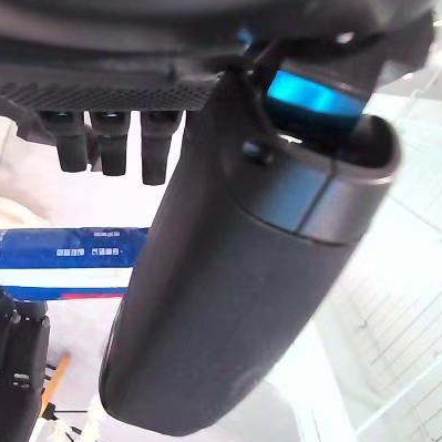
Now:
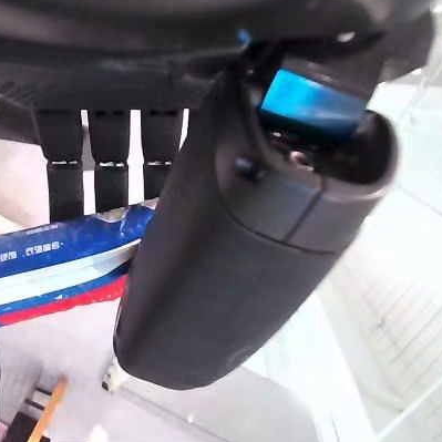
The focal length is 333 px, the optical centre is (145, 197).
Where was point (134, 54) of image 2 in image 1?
on the gripper
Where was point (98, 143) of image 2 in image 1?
on the gripper
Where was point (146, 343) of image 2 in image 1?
on the gripper
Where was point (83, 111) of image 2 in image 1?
on the gripper
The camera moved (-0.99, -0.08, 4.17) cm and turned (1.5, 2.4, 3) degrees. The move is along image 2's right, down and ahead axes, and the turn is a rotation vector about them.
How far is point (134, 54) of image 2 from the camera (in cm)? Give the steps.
In image 1: it moves with the camera, so can't triangulate
Depth ≈ 5.0 cm
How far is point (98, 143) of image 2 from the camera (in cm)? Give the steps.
In image 1: it moves with the camera, so can't triangulate
Depth ≈ 5.8 cm
